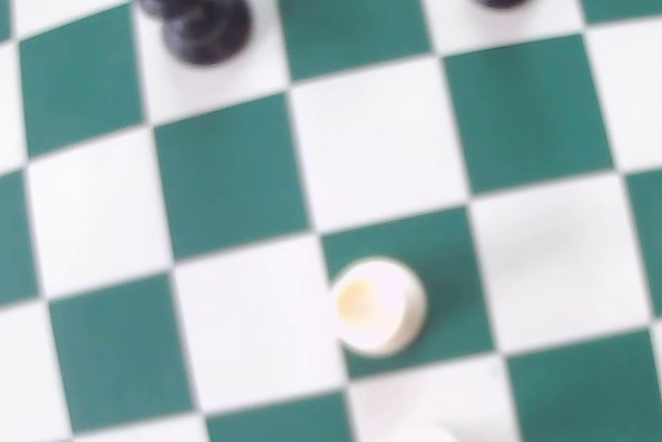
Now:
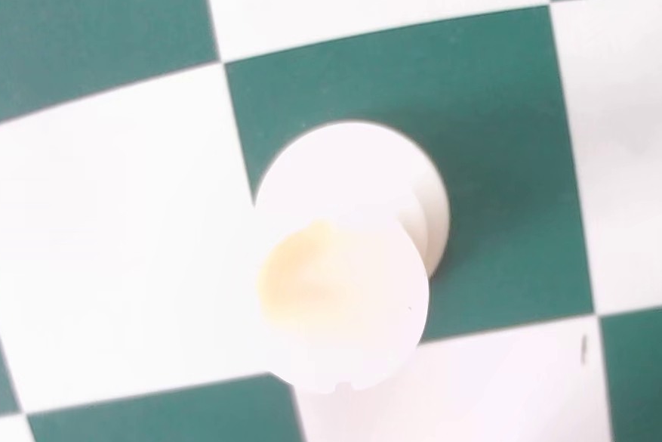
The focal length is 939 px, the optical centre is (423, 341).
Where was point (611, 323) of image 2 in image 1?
[510, 357]
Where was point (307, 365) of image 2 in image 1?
[359, 338]
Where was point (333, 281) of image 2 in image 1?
[369, 302]
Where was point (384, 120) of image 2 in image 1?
[393, 260]
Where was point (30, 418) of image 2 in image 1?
[205, 415]
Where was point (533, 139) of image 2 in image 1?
[463, 267]
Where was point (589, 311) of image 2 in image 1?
[497, 351]
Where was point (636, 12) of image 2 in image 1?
[511, 202]
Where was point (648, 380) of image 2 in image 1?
[532, 388]
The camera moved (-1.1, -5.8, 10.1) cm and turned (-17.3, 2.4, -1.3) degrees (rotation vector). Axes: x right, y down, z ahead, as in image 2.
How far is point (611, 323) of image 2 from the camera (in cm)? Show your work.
Same point in image 1: (510, 357)
Lens distortion: small
Without the rotation = (510, 357) rotated by (17.3, -2.4, 1.3) degrees = (476, 68)
Shift in y = 68 - 323 = -255 px
Pixels from centre = 68 - 341 = -273 px
Depth = (focal length * move down - pixels from centre * move ahead) / shift = (939 * (-5.8) - (-273) * 10.1) / (-255) = (-5446.2 - (-2757.3)) / (-255) = -2688.9 / (-255) = 10.5 cm
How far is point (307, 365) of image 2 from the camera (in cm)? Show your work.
Same point in image 1: (359, 338)
Lens distortion: small
Without the rotation = (359, 338) rotated by (17.3, -2.4, 1.3) degrees = (318, 43)
Shift in y = 43 - 365 = -322 px
Pixels from centre = 43 - 341 = -298 px
Depth = (focal length * move down - pixels from centre * move ahead) / shift = (939 * (-5.8) - (-298) * 10.1) / (-322) = (-5446.2 - (-3009.8)) / (-322) = -2436.4 / (-322) = 7.6 cm
